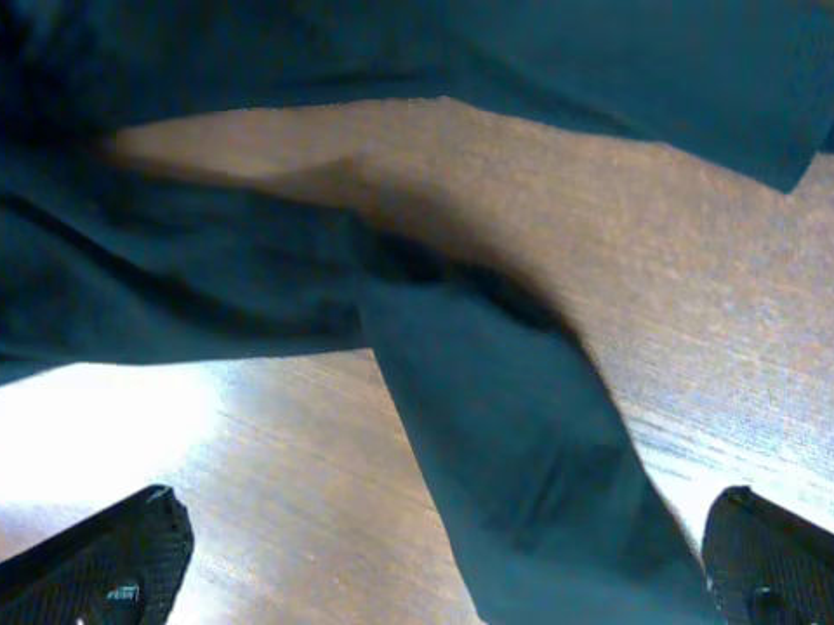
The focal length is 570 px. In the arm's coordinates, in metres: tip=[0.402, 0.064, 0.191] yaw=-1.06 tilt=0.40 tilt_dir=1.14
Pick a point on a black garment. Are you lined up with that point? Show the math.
Black garment: pixel (73, 261)
Where the gripper would land: (538, 342)
Offset right in the image ≈ -0.280 m
Offset up in the image ≈ 0.036 m
Image right, in the arm's axes = (cos(yaw), sin(yaw)) = (cos(-1.06), sin(-1.06)) = (0.489, -0.872)
Image up, in the arm's axes = (-sin(yaw), cos(yaw)) = (0.872, 0.489)
Move = offset right × image right + offset up × image up = -0.280 × (0.489, -0.872) + 0.036 × (0.872, 0.489) = (-0.106, 0.262) m
New position = tip + move = (0.402, 0.064) + (-0.106, 0.262) = (0.296, 0.326) m
Distance to move = √((-0.106)² + 0.262²) = 0.283 m
Lined up (within 0.02 m)? 0.283 ≥ 0.02, so no
